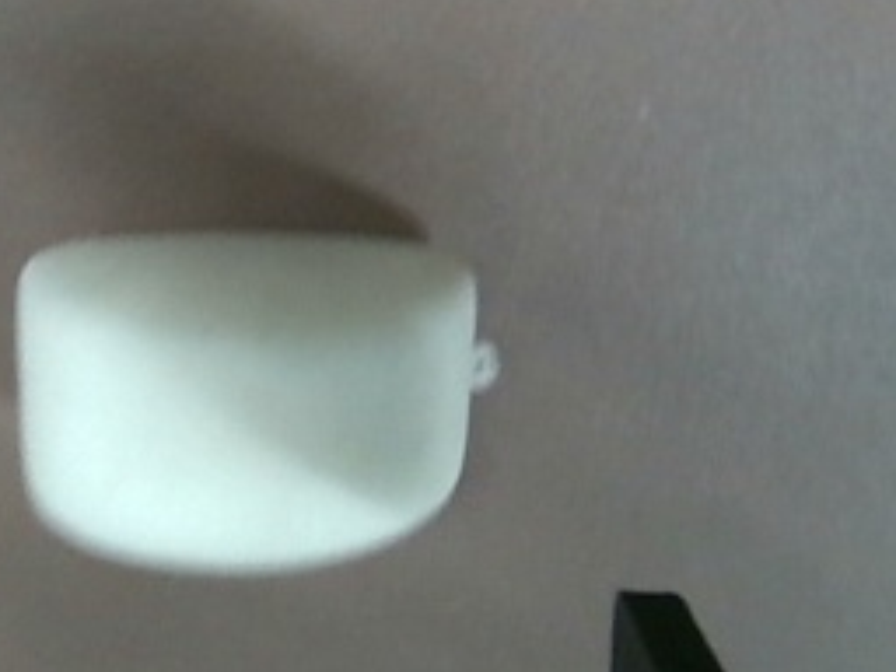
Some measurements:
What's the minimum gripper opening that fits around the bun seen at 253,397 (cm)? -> 6.2 cm
